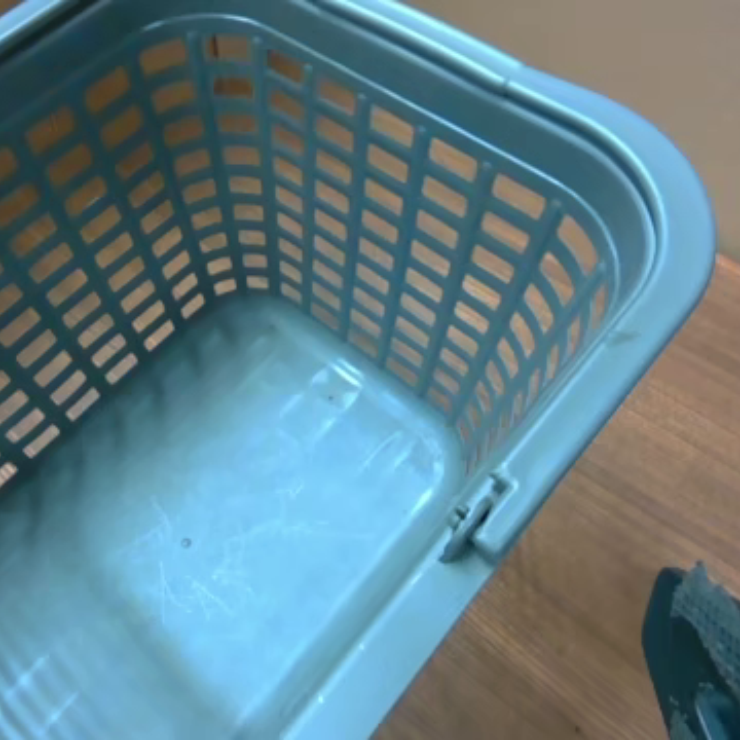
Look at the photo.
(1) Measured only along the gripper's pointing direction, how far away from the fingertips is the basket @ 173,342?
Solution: Approximately 0.385m
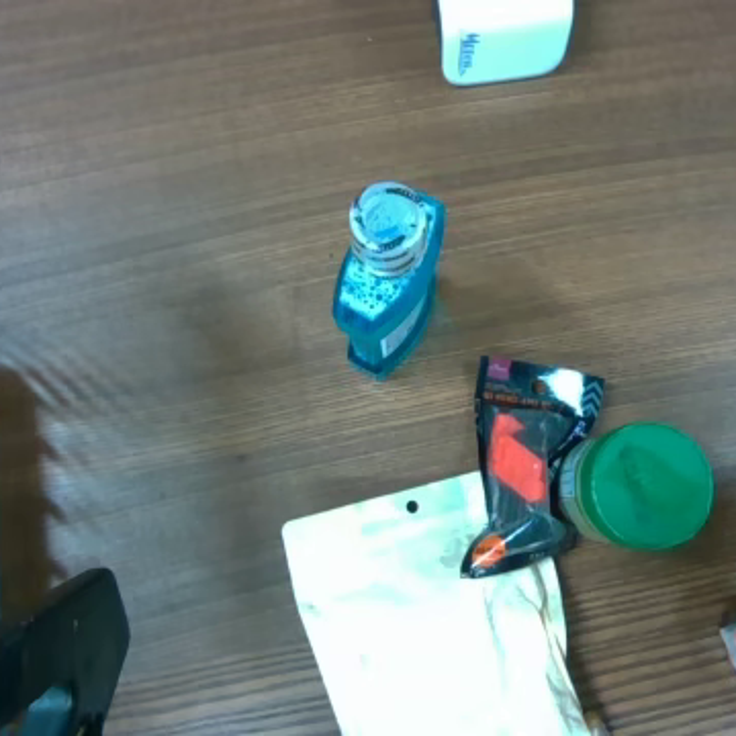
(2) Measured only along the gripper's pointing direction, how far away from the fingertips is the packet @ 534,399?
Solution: Approximately 0.293m
